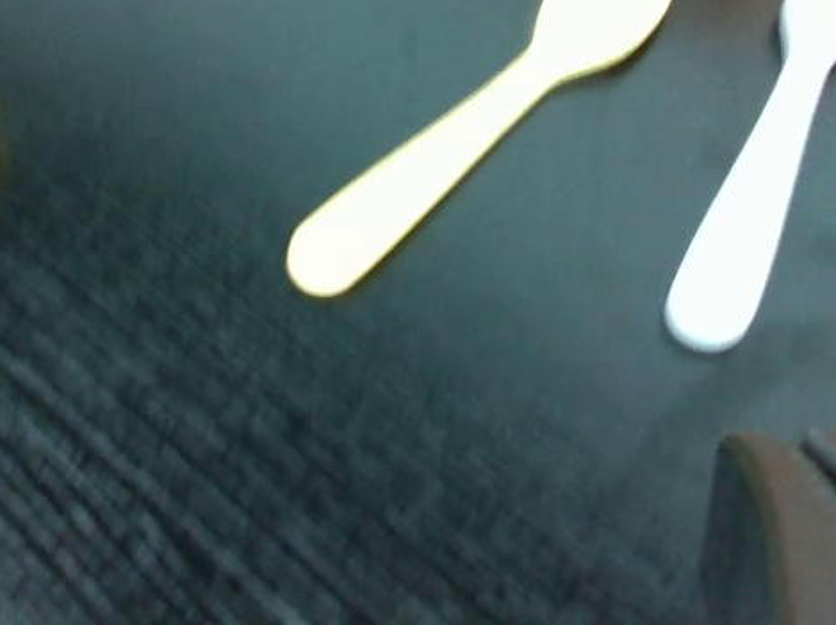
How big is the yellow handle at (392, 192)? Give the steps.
True size ≈ 10.6 cm
Endpoints: (296, 283), (536, 57)
Apparent size = √((536 − 296)² + (283 − 57)²) = 330 px
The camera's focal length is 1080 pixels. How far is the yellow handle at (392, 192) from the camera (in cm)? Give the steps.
Depth = focal length × true size ÷ apparent size = 1080 × 10.6 ÷ 330 = 34.7 cm
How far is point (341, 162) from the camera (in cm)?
33.3
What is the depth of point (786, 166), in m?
0.318
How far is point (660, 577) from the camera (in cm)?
27.4
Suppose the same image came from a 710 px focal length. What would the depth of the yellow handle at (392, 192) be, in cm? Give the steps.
Depth = focal length × true size ÷ apparent size = 710 × 10.6 ÷ 330 = 22.8 cm
